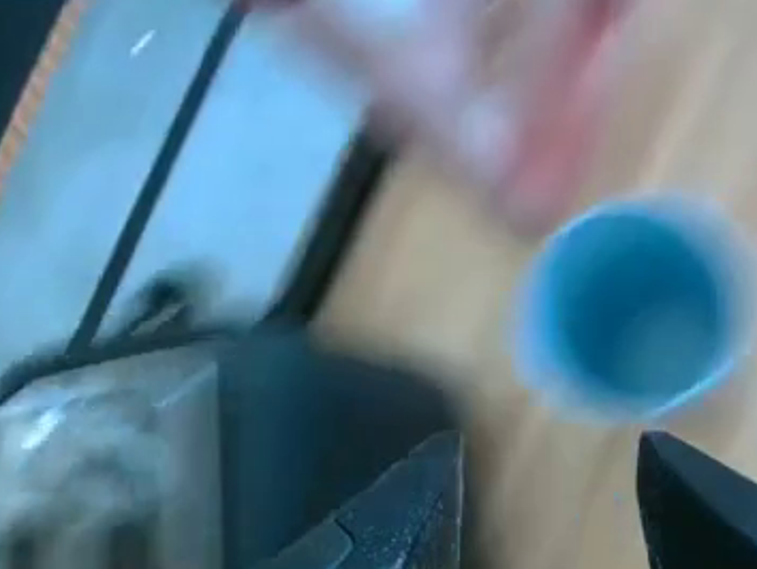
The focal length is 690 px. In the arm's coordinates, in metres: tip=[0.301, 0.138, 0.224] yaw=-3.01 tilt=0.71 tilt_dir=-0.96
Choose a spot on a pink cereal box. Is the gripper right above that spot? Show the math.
Pink cereal box: pixel (437, 33)
Spot straight below the gripper: (691, 501)
Gap right in the image: about -0.063 m
Gap up in the image: about 0.162 m
Image right, in the arm's axes = (cos(yaw), sin(yaw)) = (cos(-3.01), sin(-3.01)) = (-0.991, -0.131)
Image up, in the arm's axes = (-sin(yaw), cos(yaw)) = (0.131, -0.991)
Move = gap right * image right + gap up * image up = -0.063 * (-0.991, -0.131) + 0.162 * (0.131, -0.991) = (0.084, -0.152) m
New position = tip + move = (0.301, 0.138) + (0.084, -0.152) = (0.385, -0.014) m
Distance to move = sqrt(0.084^2 + (-0.152)^2) = 0.174 m
Lined up (within 0.02 m)? 0.174 >= 0.02, so no
